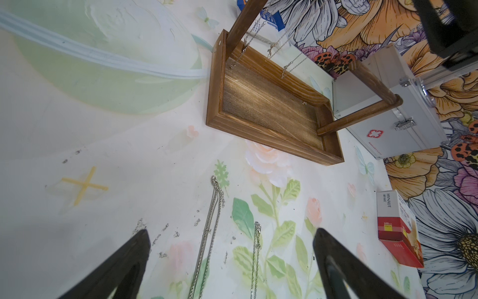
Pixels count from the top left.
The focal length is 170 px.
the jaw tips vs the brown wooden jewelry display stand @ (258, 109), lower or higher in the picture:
lower
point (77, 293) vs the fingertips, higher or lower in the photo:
lower
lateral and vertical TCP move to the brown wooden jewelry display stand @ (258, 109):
4.4 centimeters right, 0.3 centimeters up
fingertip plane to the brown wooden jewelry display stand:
23.9 centimeters
